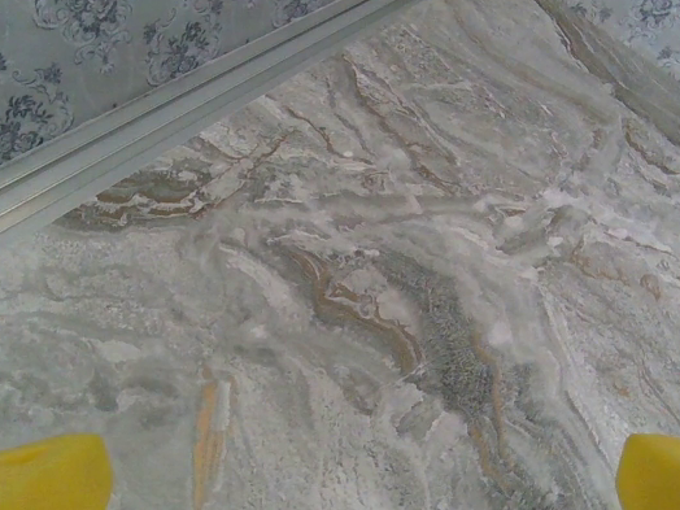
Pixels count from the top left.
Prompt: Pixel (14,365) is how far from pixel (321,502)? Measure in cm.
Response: 12.3 centimeters

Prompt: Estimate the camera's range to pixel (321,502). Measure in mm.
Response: 184 millimeters

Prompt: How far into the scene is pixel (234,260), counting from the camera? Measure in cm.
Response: 22.9 centimeters

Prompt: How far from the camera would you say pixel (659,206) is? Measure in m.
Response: 0.318 meters

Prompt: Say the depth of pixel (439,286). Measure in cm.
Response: 24.7 centimeters

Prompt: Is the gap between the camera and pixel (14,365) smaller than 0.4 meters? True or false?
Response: True

